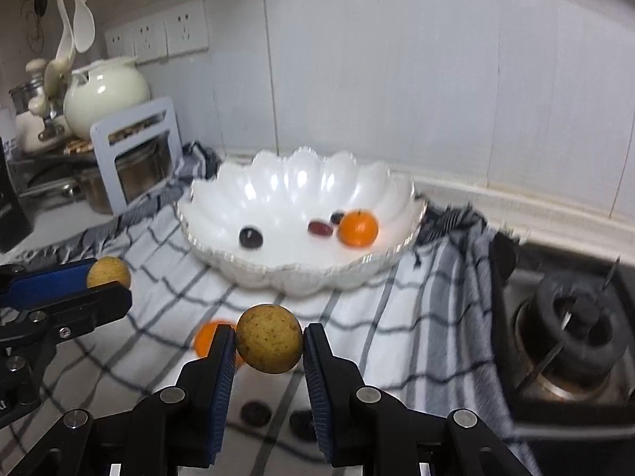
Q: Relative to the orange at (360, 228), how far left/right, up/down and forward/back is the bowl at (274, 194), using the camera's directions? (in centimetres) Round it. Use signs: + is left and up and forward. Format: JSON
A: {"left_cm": 9, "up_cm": 5, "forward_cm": 11}
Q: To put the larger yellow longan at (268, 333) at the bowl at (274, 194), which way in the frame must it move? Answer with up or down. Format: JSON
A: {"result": "up"}
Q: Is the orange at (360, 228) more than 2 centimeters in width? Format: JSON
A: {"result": true}
